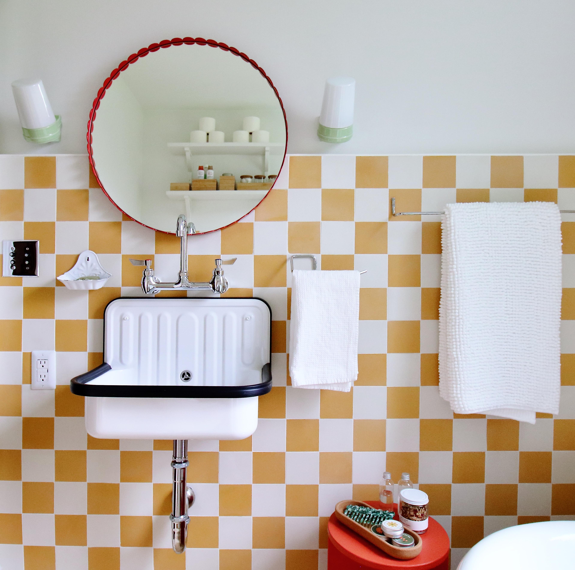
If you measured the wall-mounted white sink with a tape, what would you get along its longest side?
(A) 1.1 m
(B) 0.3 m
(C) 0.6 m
(C)
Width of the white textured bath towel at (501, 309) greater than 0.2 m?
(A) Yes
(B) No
(A)
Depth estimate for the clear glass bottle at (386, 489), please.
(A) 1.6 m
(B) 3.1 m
(A)
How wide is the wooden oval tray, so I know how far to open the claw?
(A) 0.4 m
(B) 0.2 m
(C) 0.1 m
(C)
